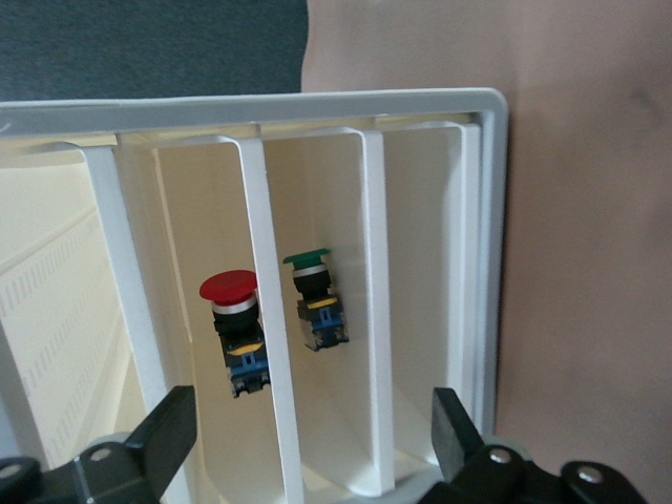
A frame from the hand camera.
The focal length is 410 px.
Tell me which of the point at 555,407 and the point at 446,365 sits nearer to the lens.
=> the point at 555,407
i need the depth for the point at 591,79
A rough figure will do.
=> 0.20 metres
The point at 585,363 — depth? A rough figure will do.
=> 0.22 metres
